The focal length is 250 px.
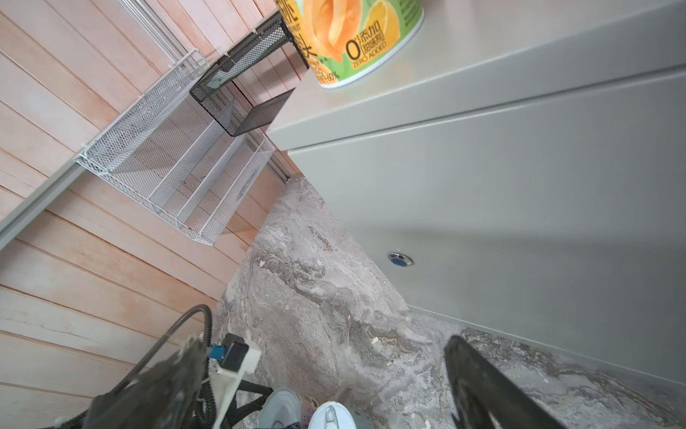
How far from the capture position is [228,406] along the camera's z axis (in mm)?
298

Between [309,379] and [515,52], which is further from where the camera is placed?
[309,379]

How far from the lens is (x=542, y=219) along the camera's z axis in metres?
0.150

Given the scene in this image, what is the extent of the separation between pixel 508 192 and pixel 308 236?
53.1 cm

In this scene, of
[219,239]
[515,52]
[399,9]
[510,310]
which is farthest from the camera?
[219,239]

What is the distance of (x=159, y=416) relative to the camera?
2.57 inches

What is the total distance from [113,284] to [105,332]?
0.104 m

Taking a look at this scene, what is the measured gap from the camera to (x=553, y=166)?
12.1 cm

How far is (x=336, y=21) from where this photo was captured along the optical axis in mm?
124

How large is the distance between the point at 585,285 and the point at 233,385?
35.6 cm

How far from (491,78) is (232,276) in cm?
82.8

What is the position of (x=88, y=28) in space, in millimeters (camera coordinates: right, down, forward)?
(-558, -383, 483)

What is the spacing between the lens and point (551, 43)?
3.32 inches

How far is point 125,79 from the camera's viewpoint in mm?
537

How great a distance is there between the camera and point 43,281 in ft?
1.471

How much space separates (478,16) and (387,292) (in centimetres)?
39.5

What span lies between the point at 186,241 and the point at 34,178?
12.44 inches

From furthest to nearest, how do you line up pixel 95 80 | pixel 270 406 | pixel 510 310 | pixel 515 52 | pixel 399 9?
pixel 95 80 → pixel 270 406 → pixel 510 310 → pixel 399 9 → pixel 515 52

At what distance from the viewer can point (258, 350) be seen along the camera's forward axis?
0.317 meters

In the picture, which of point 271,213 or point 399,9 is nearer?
point 399,9

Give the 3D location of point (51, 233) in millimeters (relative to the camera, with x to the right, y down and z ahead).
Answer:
(-601, 38, 454)

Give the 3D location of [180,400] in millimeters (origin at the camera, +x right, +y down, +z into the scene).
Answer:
(-52, 56, 75)

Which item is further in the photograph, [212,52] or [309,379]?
[212,52]
